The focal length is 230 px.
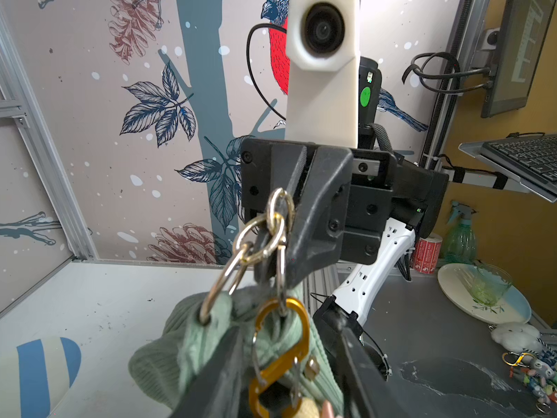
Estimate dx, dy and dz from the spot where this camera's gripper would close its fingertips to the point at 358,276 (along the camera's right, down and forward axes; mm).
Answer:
(144, 68, 335)

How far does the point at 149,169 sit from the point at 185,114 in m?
0.19

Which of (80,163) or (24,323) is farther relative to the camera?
(80,163)

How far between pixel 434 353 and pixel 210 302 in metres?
0.61

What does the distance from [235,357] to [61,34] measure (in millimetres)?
780

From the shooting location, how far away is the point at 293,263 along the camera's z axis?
8.1cm

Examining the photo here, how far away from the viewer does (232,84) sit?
563mm

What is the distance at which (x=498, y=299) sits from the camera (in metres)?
0.57

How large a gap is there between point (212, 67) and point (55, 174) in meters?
0.54

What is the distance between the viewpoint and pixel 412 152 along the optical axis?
0.60 meters

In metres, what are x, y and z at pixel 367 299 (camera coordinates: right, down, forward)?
(0.157, 0.148, 0.407)

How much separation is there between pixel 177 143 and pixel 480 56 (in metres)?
0.73

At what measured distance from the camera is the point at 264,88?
1.841 ft

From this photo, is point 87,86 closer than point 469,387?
No

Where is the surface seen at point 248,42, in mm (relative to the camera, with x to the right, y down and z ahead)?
(-65, -349, 522)

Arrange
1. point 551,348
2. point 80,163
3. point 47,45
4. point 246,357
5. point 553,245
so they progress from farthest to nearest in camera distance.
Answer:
point 553,245
point 80,163
point 47,45
point 551,348
point 246,357

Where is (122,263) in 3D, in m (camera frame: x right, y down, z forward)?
(-0.473, 0.154, 0.752)

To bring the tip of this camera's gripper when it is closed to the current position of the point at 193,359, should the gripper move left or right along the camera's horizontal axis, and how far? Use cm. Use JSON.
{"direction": "left", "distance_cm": 3.2}

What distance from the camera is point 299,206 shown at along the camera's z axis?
0.320 feet

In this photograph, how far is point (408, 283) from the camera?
0.67 meters

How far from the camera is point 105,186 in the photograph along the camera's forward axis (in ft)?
2.34

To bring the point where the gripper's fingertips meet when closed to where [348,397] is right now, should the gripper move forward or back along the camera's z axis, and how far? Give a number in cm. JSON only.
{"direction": "back", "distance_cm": 1.8}

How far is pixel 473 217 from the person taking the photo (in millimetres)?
711

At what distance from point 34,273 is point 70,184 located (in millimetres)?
253

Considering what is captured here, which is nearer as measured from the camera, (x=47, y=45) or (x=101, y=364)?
(x=101, y=364)

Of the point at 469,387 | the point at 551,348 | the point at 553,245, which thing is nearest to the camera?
the point at 469,387

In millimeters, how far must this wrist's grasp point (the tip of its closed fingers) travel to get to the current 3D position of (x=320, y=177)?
66
